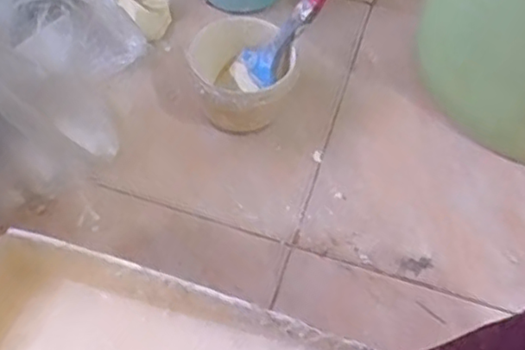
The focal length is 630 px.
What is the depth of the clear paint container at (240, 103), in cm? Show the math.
Opposite edges: (243, 15), (243, 133)
Real span ≈ 13.2 cm
Span in the image = 133 - 15 = 118 px
Distance = focal length * real span / span in the image = 630 * 13.2 / 118 = 70.5 cm
